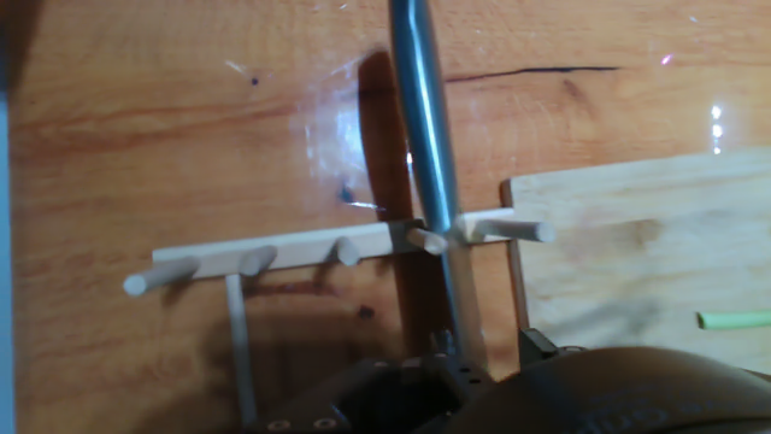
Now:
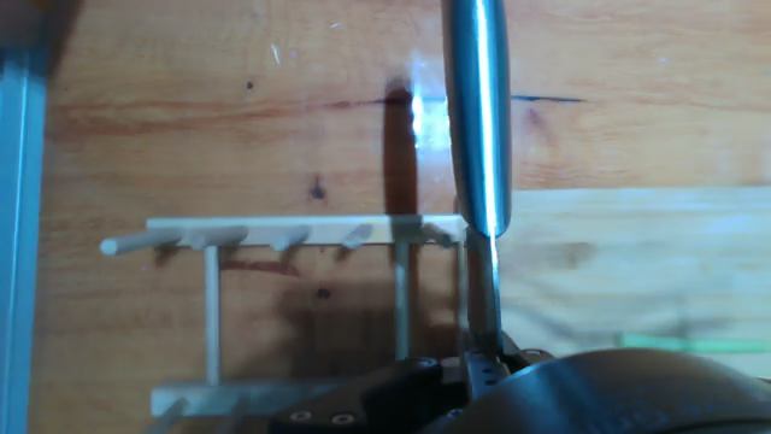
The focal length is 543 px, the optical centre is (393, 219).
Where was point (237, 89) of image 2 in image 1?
[240, 87]
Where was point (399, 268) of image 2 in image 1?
hidden
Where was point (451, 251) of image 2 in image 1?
[504, 247]
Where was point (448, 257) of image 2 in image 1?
[503, 254]
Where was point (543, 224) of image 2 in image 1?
[601, 203]
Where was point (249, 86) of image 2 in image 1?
[254, 82]
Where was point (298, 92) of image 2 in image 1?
[311, 84]
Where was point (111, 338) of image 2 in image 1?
[115, 397]
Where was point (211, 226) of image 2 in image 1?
[229, 250]
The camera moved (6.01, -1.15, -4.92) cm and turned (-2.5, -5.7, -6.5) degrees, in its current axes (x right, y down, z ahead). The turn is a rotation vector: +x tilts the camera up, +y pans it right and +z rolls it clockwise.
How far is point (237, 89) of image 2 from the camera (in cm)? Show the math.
In image 1: (240, 87)
Lens distortion: small
Corrected for the turn = (240, 87) rotated by (2.5, 5.7, 6.5) degrees = (312, 51)
Shift in x = 312 - 237 = 75 px
Pixels from centre = 312 - 393 = -81 px
Depth = (focal length * move right - pixels from centre * move ahead) / shift = (543 * 6.01 - (-81) * (-4.92)) / 75 = (3263.43 - 398.52) / 75 = 2864.91 / 75 = 38.2 cm
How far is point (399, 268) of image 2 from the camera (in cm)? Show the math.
In image 1: hidden, so can't triangulate
Depth by eye: about 38.7 cm
